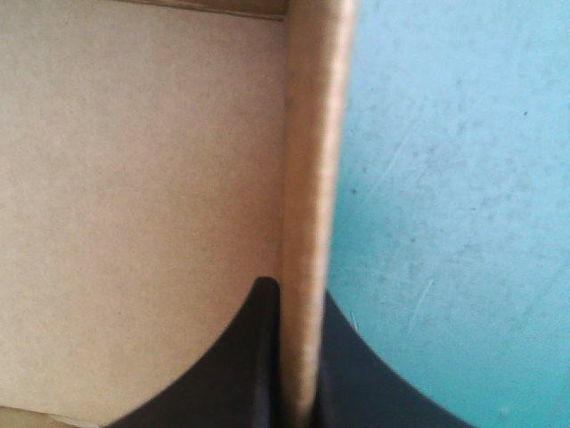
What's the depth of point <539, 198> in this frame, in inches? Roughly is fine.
7 inches.
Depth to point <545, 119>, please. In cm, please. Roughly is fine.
17 centimeters.
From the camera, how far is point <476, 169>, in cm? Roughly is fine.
17 centimeters.
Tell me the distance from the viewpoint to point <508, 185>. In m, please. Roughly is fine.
0.17 meters.
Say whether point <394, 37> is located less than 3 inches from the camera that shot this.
Nope.
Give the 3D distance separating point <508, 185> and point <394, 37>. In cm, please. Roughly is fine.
7 centimeters.
